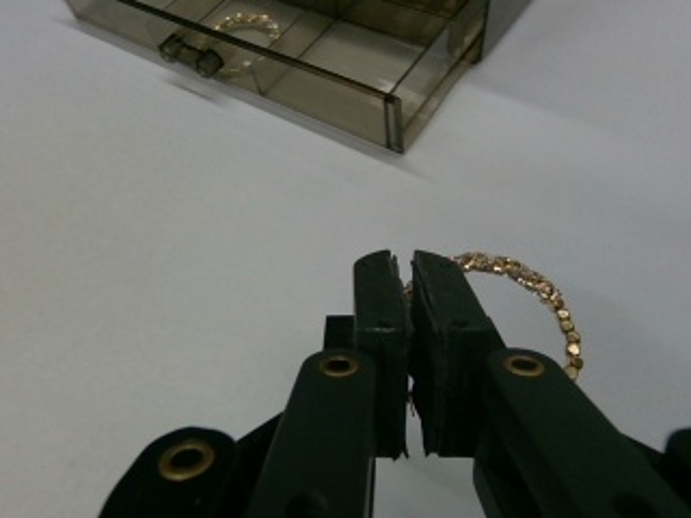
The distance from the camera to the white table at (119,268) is 18.5 cm.
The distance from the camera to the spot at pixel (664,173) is 17.9 cm.
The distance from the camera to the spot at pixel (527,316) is 15.5 cm.
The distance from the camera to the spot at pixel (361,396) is 6.3 cm.
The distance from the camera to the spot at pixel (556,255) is 16.6 cm.
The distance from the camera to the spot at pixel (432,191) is 18.8 cm.
